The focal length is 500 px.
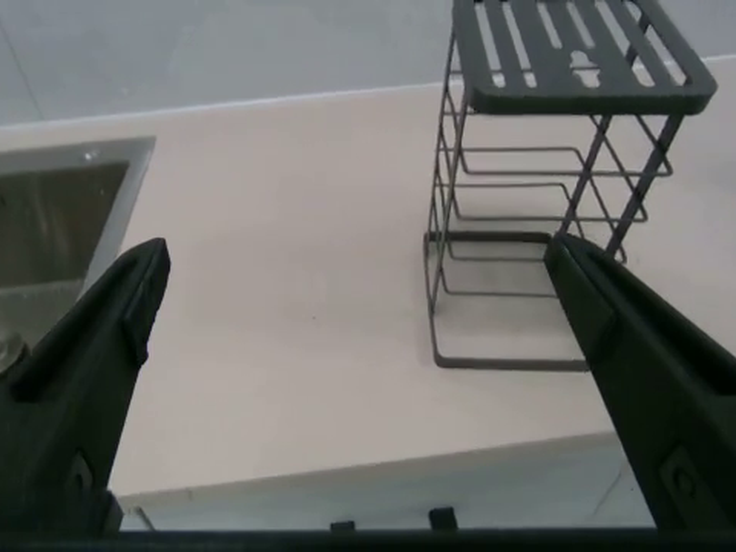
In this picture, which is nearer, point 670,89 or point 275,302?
point 670,89

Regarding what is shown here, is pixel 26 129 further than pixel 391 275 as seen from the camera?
Yes

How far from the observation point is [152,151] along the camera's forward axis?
0.60 meters

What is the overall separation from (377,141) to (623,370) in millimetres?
545

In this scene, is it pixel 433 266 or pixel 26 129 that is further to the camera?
pixel 26 129

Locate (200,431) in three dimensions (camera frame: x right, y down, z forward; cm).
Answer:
(-11.0, 10.2, 31.8)

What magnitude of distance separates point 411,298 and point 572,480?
0.18m

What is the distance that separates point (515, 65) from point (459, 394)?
20.6 centimetres

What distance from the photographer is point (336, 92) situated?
2.402ft

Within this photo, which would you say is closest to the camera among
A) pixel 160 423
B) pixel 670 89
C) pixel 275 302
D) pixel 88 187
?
pixel 670 89

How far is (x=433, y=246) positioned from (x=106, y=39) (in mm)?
513

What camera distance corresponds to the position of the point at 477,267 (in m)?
0.44

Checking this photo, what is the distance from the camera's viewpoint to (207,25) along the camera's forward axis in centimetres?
64.2

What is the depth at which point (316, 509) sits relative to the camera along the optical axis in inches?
13.20

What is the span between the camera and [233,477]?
0.30 m

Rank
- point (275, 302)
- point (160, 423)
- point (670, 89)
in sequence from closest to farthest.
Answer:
1. point (670, 89)
2. point (160, 423)
3. point (275, 302)

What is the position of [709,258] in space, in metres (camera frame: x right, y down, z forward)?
(0.293, -0.015, 0.457)

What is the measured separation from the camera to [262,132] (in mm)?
641

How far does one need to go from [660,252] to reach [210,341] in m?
0.39

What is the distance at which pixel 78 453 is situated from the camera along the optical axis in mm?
77

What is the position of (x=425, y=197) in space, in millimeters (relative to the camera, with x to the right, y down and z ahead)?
(58, -81, 528)

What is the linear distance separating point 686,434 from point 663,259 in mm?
421

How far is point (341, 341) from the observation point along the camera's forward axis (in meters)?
0.38
